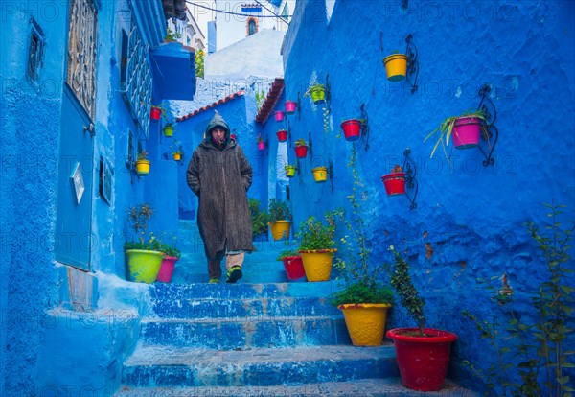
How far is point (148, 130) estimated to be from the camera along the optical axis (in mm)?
7492

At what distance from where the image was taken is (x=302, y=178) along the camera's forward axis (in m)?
8.01

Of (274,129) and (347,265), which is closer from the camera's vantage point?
(347,265)

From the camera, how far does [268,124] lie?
40.5ft

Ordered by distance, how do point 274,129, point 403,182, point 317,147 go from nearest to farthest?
point 403,182
point 317,147
point 274,129

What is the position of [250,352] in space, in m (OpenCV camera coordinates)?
(-0.28, 1.18, 3.69)

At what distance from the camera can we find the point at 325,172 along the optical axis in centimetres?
621

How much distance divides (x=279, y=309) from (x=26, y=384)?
226 centimetres

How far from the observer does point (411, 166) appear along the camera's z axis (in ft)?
12.8

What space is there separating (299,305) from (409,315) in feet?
3.55

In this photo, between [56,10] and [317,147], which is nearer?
[56,10]

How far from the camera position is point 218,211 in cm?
544

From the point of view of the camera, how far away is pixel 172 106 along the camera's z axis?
1419cm

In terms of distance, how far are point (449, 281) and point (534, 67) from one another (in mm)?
1475

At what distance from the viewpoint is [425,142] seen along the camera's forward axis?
3.63 metres

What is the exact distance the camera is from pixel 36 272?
268cm

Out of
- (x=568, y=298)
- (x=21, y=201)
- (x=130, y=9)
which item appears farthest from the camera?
(x=130, y=9)

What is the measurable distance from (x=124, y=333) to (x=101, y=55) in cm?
256

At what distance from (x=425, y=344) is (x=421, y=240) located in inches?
38.8

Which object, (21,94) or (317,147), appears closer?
(21,94)

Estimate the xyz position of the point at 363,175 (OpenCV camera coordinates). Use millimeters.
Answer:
(795, -245, 5000)

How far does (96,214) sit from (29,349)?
164 centimetres

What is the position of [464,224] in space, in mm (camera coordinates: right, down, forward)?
(1148, 171, 3111)
